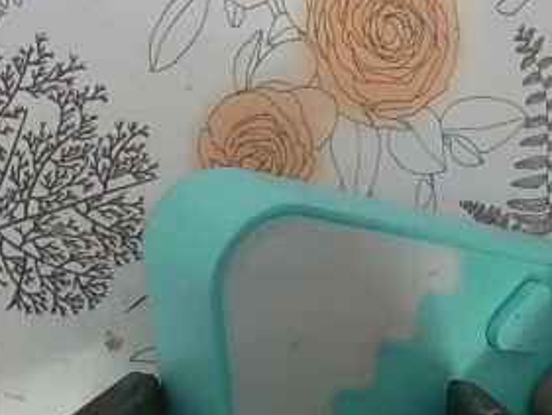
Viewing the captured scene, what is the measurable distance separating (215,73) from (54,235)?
0.048 meters

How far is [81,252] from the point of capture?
161 mm

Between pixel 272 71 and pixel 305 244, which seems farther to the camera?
pixel 272 71

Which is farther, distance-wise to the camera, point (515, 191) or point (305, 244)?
point (515, 191)

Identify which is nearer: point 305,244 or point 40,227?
point 305,244

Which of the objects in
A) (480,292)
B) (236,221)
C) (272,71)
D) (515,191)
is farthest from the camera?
(515,191)

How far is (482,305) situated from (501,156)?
6.2 centimetres

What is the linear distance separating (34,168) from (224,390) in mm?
65

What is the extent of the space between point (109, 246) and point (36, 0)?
0.164 feet

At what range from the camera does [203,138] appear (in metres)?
0.169

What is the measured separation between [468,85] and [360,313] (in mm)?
83

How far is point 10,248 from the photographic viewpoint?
0.512 ft

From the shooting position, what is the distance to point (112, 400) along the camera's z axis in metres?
0.126

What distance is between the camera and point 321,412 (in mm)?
133

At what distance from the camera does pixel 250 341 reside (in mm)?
124

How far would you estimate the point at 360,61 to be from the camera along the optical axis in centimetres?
18.1

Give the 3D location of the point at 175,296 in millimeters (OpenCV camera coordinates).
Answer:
(-17, 15, 131)

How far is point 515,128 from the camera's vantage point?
0.649 feet

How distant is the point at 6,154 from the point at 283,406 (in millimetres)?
75

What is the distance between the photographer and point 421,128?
18.8 centimetres

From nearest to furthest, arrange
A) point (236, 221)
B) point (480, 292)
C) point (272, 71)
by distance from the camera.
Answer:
point (236, 221) → point (480, 292) → point (272, 71)

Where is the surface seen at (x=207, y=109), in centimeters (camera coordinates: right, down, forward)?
(-1.5, -2.1, 16.9)

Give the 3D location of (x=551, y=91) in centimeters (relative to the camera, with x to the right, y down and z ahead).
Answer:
(7.1, -3.0, 20.1)
